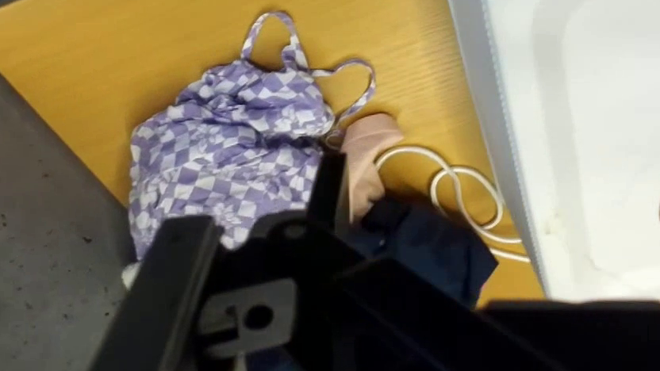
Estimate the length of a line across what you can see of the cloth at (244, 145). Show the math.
Real span ≈ 23.8 cm
Opposite edges: (135, 244), (328, 70)
Apparent span = √((328 − 135)² + (244 − 70)²) = 260 px
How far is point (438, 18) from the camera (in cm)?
50.9
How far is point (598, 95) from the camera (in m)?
0.386
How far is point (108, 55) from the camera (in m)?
0.505
